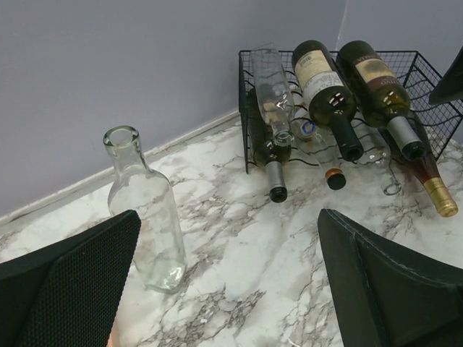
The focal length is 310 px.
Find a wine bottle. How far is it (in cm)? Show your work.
Pixel: (381, 94)
Edges: (361, 111), (405, 89)
Size in the image = sqrt((405 - 361)^2 + (111 - 89)^2) = 49 px
Physical size: about 7.5 cm
Depth = focal length * physical size / size in the image = 310 * 7.5 / 49 = 47.4 cm
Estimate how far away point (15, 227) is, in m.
0.497
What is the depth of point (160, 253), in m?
0.361
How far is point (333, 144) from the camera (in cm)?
59.6
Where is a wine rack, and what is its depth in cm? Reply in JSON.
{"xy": [411, 61], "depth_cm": 71.4}
